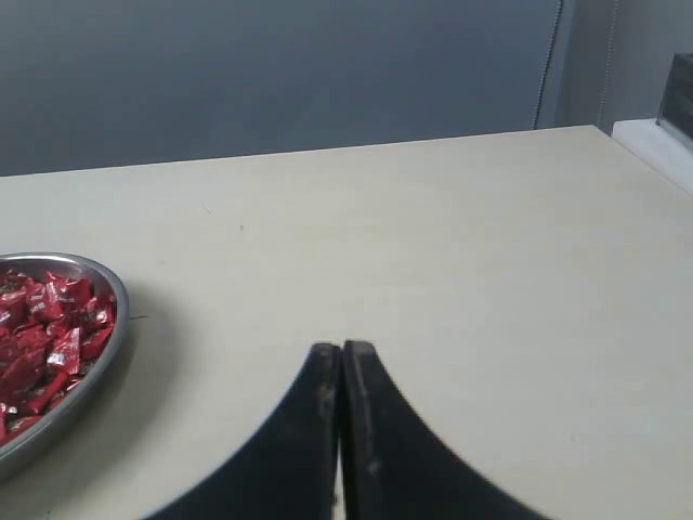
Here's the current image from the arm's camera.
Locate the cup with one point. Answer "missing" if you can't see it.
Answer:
missing
